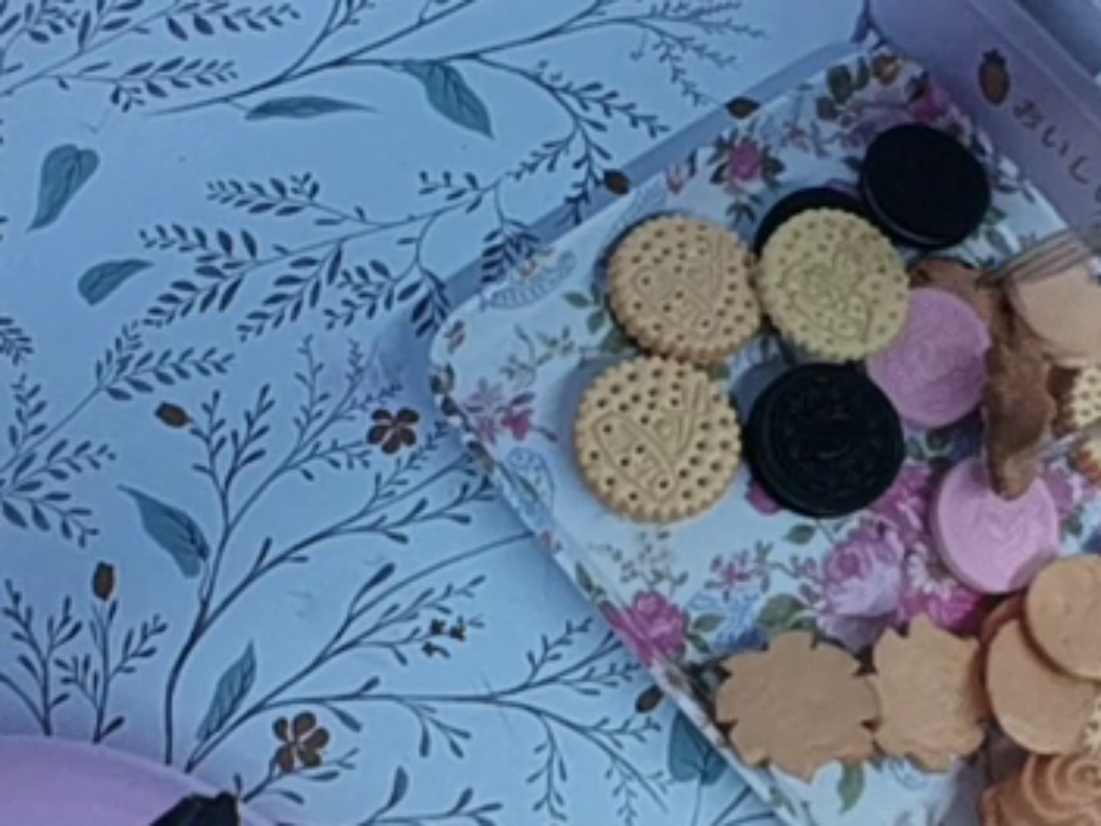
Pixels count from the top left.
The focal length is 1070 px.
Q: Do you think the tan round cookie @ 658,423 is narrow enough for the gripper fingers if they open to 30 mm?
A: No.
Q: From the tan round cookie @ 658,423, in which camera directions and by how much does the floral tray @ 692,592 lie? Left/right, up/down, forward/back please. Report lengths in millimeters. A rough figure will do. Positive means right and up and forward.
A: (10, -47, -5)
